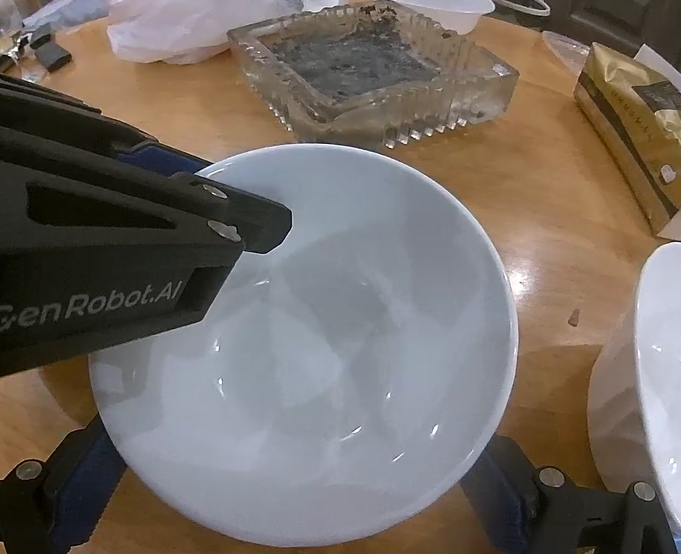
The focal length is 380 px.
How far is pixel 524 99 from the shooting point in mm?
261

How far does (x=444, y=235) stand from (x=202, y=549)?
5.62 inches

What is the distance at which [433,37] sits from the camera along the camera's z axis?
24.1 cm

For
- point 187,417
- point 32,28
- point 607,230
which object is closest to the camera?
point 187,417

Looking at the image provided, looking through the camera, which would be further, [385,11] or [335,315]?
[385,11]

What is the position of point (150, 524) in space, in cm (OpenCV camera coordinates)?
(-7.1, 9.7, 11.1)

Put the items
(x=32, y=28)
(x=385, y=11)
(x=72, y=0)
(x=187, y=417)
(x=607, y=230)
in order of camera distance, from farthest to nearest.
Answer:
(x=72, y=0)
(x=32, y=28)
(x=385, y=11)
(x=607, y=230)
(x=187, y=417)

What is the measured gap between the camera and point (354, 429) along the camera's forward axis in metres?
0.123

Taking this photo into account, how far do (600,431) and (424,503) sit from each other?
8.5 centimetres

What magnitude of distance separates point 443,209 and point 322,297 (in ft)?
0.189

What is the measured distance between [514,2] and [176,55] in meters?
1.336

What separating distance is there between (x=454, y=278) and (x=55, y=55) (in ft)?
1.796

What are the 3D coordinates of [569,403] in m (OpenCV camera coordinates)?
(0.105, 0.055, 0.141)

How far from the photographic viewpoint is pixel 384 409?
0.124 m

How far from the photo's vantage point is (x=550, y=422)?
137 mm

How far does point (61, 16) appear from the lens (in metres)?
0.838

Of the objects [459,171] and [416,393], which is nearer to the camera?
[416,393]

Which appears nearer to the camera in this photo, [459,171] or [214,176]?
[214,176]

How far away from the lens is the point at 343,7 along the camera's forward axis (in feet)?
0.832

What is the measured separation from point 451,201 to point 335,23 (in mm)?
232

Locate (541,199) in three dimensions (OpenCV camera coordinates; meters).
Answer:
(0.122, -0.047, 0.202)

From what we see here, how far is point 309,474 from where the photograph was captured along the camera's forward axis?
103 mm

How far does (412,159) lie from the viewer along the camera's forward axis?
21.3 centimetres
